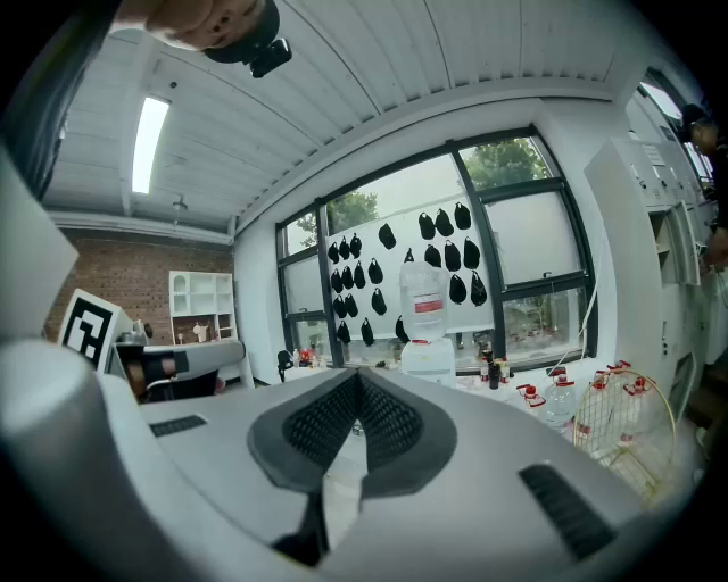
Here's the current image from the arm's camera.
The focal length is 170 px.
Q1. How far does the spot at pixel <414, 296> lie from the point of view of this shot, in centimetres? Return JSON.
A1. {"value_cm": 95.3}

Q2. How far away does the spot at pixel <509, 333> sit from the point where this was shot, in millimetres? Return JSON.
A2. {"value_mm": 1155}

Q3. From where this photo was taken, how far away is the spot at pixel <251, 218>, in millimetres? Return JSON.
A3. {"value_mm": 2362}

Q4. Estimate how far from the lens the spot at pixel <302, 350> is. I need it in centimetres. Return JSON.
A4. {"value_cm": 228.4}

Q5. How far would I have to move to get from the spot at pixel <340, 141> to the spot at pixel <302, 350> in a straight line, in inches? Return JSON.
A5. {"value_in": 104.0}

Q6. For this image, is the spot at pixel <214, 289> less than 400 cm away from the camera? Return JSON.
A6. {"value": true}

